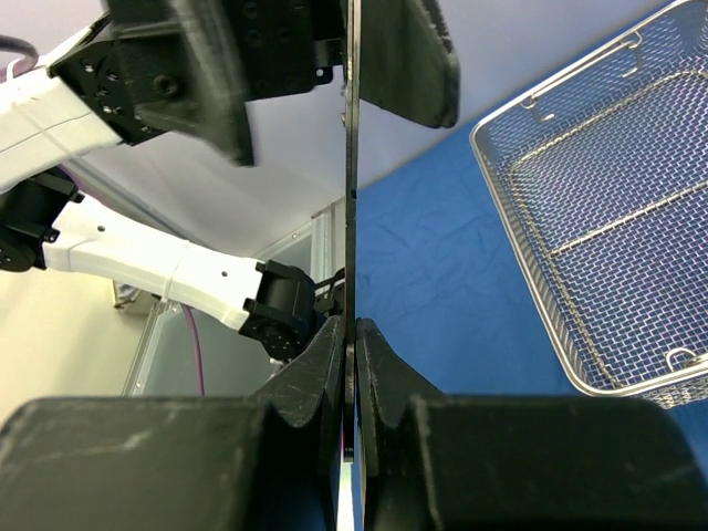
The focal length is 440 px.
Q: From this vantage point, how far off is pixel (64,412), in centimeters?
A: 3.3 cm.
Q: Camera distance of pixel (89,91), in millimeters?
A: 241 mm.
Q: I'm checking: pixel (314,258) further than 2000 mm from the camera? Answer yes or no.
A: No.
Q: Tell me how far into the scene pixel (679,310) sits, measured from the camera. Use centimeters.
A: 33.5 cm.
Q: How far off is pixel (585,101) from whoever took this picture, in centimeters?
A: 48.4 cm.
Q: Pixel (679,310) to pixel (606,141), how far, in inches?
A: 8.3 in.
